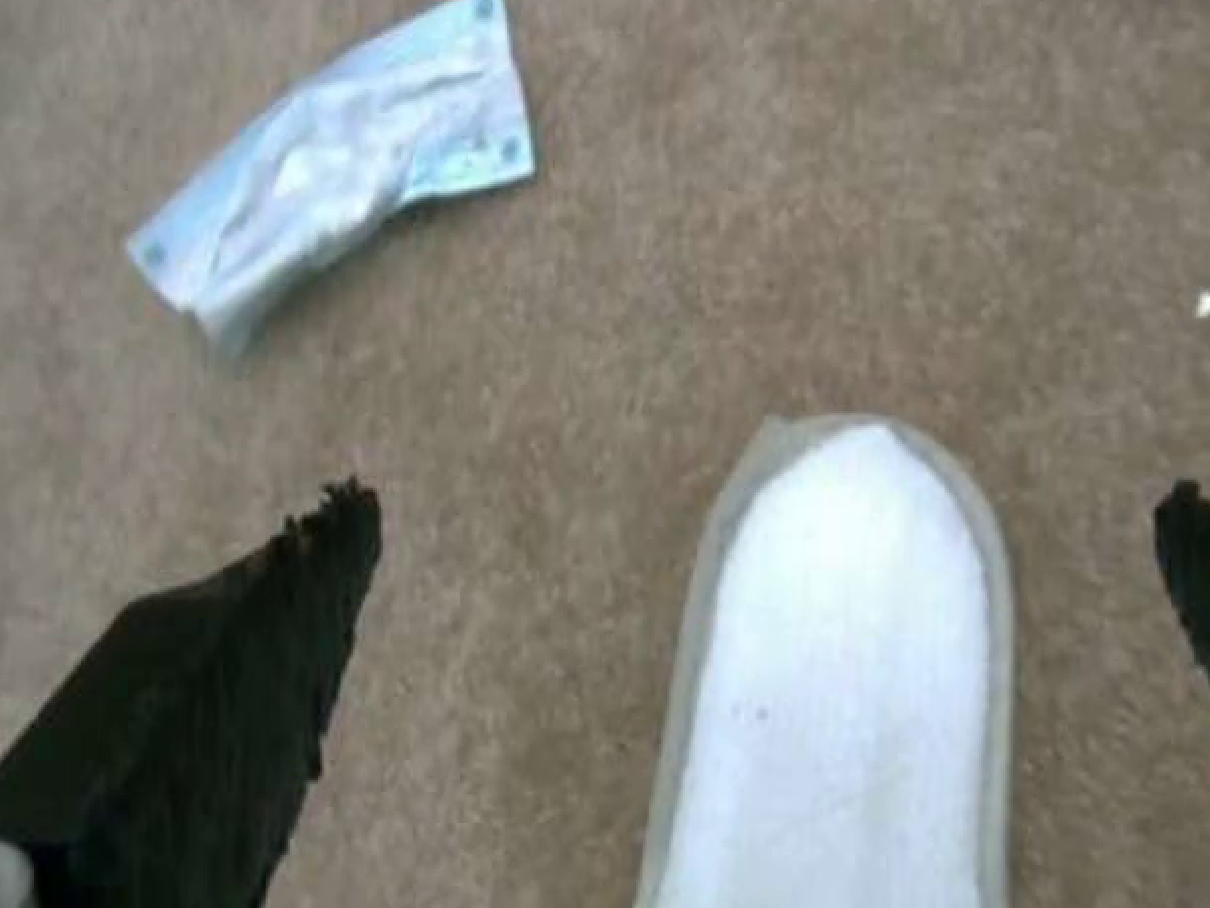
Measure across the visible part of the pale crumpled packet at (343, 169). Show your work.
True size ≈ 16.1 cm
Opposite edges: (147, 283), (516, 69)
Apparent size = √((516 − 147)² + (283 − 69)²) = 427 px
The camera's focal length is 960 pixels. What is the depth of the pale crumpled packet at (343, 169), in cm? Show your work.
Depth = focal length × true size ÷ apparent size = 960 × 16.1 ÷ 427 = 36.2 cm
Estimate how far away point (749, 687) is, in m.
0.242
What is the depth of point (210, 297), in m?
0.375
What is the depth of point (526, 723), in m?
0.292
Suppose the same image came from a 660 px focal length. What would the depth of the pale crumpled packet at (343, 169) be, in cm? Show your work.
Depth = focal length × true size ÷ apparent size = 660 × 16.1 ÷ 427 = 24.9 cm
